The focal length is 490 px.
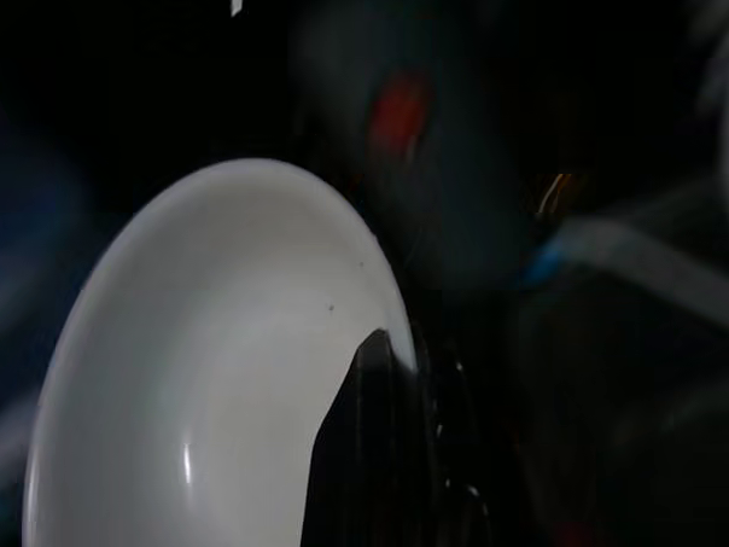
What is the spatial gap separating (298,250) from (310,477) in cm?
7.0

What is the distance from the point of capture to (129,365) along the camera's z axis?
0.166 meters

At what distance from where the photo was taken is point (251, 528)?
0.488 ft

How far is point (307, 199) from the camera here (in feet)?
0.364

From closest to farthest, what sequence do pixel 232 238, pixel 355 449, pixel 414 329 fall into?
pixel 355 449 → pixel 414 329 → pixel 232 238

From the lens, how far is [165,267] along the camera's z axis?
0.155 m

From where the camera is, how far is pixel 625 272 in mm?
399

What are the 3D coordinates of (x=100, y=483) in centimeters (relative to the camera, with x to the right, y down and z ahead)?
(-8.6, 6.8, 15.9)

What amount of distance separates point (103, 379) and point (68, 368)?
0.036 ft

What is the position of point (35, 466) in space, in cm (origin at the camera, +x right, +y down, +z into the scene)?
(-10.2, 6.0, 15.3)

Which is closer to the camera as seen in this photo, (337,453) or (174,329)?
(337,453)

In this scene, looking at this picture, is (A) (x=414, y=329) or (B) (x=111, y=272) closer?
(A) (x=414, y=329)

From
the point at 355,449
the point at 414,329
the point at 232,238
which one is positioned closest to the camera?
the point at 355,449

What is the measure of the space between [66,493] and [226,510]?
5.1 centimetres

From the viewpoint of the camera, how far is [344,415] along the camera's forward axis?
7.9 cm

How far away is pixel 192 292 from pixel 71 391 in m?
0.051

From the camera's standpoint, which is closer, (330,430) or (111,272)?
(330,430)

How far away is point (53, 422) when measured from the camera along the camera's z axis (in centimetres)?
15.8

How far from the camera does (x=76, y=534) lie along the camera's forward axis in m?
0.152

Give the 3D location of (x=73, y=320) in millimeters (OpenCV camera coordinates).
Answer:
(-94, 15, 158)

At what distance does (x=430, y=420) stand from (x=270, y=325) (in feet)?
0.289

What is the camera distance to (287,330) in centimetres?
14.8

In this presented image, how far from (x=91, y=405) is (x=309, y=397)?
78mm
